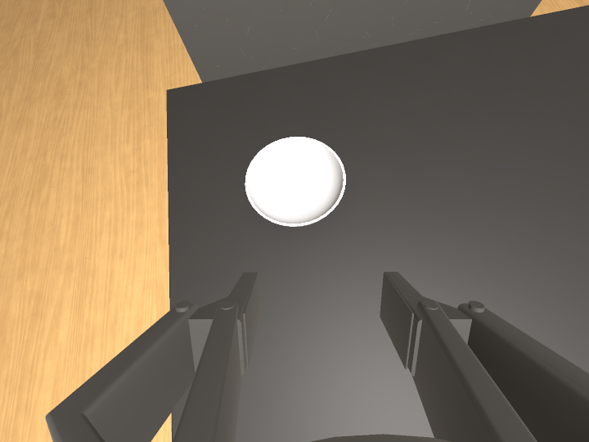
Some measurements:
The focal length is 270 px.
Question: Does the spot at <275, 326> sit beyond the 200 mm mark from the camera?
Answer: yes

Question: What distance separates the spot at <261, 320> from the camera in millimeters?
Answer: Depth: 321 mm.

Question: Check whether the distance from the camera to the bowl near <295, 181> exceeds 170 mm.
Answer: yes

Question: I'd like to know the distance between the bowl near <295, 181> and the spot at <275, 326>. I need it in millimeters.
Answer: The distance is about 191 mm.

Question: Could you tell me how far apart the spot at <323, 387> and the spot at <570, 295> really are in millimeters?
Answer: approx 298 mm

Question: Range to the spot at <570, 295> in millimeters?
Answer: 306 mm, roughly.

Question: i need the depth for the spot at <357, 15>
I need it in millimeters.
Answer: It's about 672 mm away.

